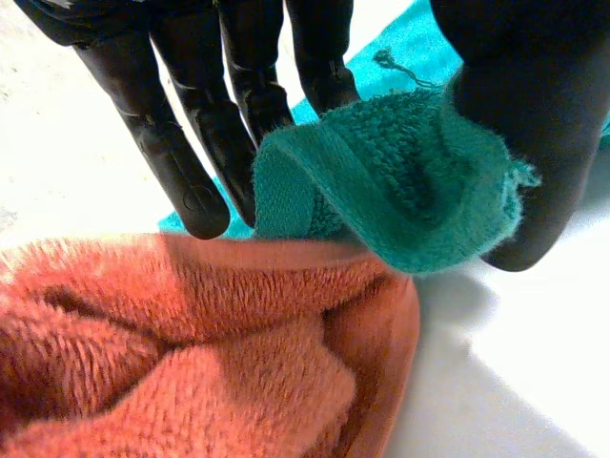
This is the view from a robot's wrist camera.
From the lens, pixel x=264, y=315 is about 11.0 centimeters away.
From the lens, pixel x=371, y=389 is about 11.6 centimeters away.
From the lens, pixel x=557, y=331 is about 11.2 centimeters away.
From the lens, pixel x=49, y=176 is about 55.3 centimeters away.
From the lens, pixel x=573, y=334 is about 11.0 centimeters away.
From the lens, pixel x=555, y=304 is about 11.8 centimeters away.
